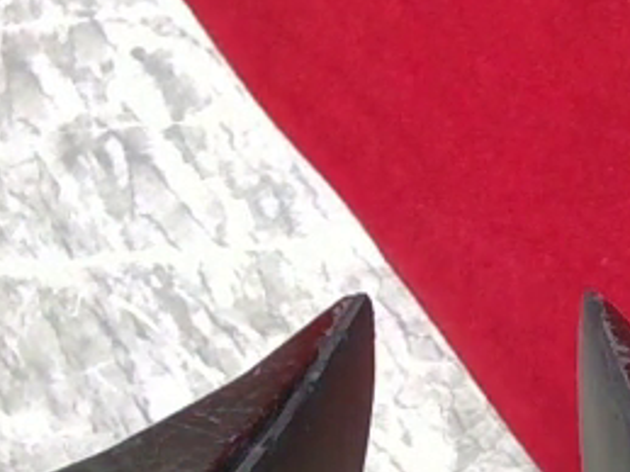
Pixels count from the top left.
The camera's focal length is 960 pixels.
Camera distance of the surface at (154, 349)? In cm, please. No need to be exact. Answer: ~31cm
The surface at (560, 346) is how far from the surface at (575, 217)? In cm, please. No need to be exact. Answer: ~3cm
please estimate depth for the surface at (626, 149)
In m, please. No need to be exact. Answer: ~0.24m
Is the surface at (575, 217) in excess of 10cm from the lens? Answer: Yes
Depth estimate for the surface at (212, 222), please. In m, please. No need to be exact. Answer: ~0.30m
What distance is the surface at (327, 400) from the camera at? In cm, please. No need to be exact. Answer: ~12cm
